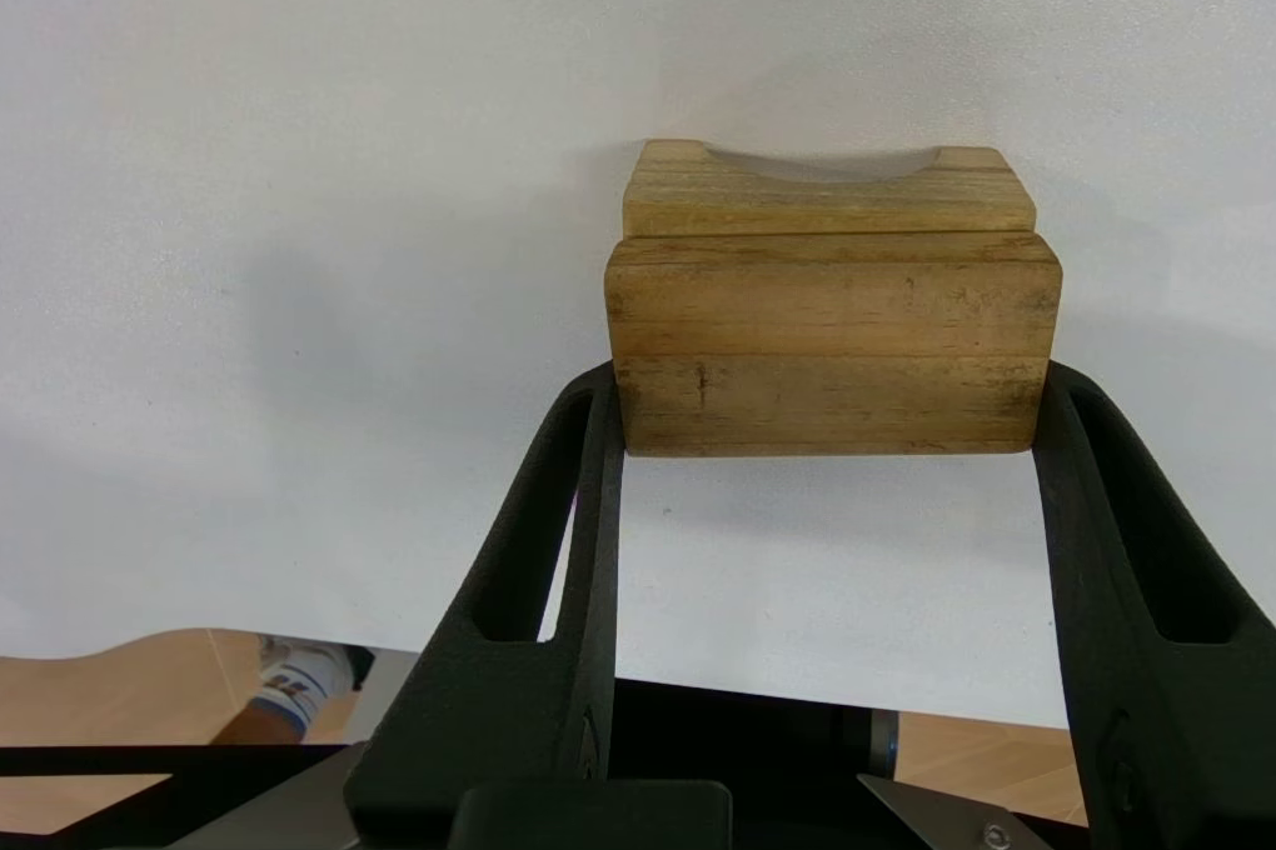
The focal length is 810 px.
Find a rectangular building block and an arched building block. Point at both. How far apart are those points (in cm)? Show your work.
Rectangular building block: pixel (831, 345), depth: about 12.4 cm
Arched building block: pixel (830, 194), depth: about 12.7 cm
Gap in the image plane: about 2.4 cm
Depth gap = 12.7 - 12.4 = 0.3 cm
Total distance = sqrt(gap in the image plane^2 + depth gap^2) = sqrt(2.4^2 + 0.3^2) = 2.4 cm
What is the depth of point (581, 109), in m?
0.128
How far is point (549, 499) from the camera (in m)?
0.113
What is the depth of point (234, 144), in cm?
13.4
